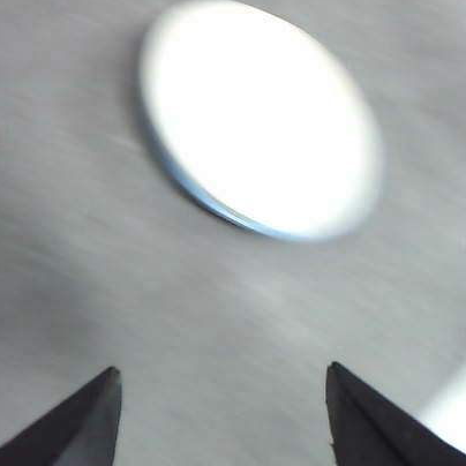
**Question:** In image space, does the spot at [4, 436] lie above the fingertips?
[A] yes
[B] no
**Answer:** B

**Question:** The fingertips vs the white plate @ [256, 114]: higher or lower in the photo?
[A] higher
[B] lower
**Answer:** B

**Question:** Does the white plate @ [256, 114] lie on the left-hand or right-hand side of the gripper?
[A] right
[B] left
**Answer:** A

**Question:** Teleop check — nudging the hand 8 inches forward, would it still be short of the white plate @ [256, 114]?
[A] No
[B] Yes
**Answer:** B

